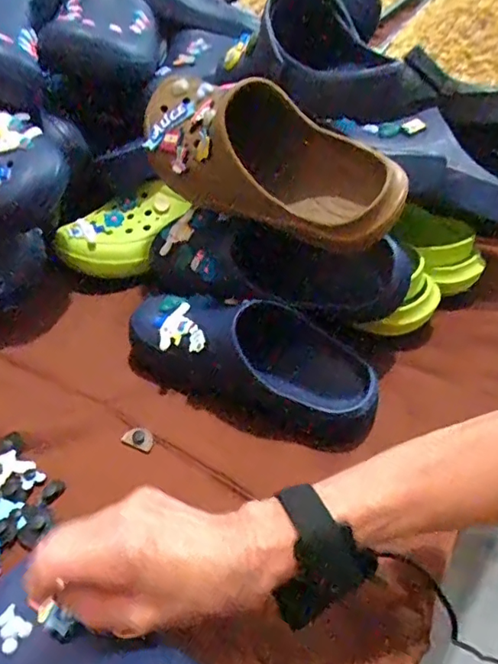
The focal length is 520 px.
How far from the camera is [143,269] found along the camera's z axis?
0.658 m

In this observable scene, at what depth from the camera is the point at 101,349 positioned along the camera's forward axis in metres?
0.687

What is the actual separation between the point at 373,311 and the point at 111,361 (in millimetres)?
354

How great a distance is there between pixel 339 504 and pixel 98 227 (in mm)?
473

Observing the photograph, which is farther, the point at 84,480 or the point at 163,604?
the point at 84,480

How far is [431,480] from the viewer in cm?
30.8

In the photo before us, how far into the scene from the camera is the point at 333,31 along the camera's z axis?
1.943 ft

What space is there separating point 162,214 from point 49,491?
14.13 inches

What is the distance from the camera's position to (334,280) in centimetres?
51.8

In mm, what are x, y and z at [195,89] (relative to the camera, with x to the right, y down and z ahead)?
(-52, -239, 514)

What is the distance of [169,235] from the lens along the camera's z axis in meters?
0.612

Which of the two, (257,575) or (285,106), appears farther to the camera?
(285,106)

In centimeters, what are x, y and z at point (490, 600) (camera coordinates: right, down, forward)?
(41.9, 46.5, 90.5)

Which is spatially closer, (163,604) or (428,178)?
(163,604)

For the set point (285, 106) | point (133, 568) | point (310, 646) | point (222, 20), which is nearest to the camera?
point (133, 568)

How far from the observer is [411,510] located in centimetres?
30.5

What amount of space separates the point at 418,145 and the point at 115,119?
0.381 meters

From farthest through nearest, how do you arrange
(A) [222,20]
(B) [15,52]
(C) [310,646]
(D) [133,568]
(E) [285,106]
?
1. (A) [222,20]
2. (B) [15,52]
3. (E) [285,106]
4. (C) [310,646]
5. (D) [133,568]

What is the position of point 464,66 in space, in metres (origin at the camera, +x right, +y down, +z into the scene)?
(0.408, -0.504, 0.991)

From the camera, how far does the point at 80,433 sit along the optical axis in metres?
0.504

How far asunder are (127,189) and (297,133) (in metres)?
0.294

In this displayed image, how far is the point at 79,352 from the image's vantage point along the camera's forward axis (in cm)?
67.8

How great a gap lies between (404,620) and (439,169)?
45.8 centimetres
